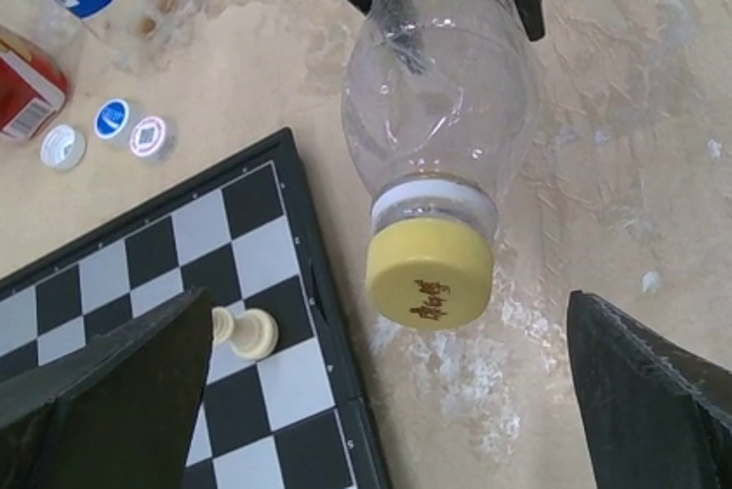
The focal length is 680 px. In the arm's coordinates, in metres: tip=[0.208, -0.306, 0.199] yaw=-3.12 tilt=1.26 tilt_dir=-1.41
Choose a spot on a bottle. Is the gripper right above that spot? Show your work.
Bottle: at (439, 108)
Spot straight below the gripper: (413, 325)
Error right in the picture ≈ 0.009 m
Error up in the picture ≈ 0.053 m
Picture right, in the arm's axes = (cos(yaw), sin(yaw)) = (cos(-3.12), sin(-3.12)) = (-1.000, -0.022)
Picture up, in the arm's axes = (-sin(yaw), cos(yaw)) = (0.022, -1.000)
Move = error right · picture right + error up · picture up = 0.009 · (-1.000, -0.022) + 0.053 · (0.022, -1.000) = (-0.008, -0.053) m
New position = tip + move = (0.208, -0.306) + (-0.008, -0.053) = (0.200, -0.359) m
Distance to move = √((-0.008)² + (-0.053)²) = 0.054 m
Lined up (within 0.02 m)? 0.054 ≥ 0.02, so no
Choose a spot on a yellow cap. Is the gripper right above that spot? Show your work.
Yellow cap: at (426, 263)
Spot straight below the gripper: (413, 325)
Error right in the picture ≈ 0.009 m
Error up in the picture ≈ 0.010 m
Picture right, in the arm's axes = (cos(yaw), sin(yaw)) = (cos(-3.12), sin(-3.12)) = (-1.000, -0.022)
Picture up, in the arm's axes = (-sin(yaw), cos(yaw)) = (0.022, -1.000)
Move = error right · picture right + error up · picture up = 0.009 · (-1.000, -0.022) + 0.010 · (0.022, -1.000) = (-0.009, -0.010) m
New position = tip + move = (0.208, -0.306) + (-0.009, -0.010) = (0.199, -0.316) m
Distance to move = √((-0.009)² + (-0.010)²) = 0.013 m
Lined up (within 0.02 m)? 0.013 < 0.02, so yes
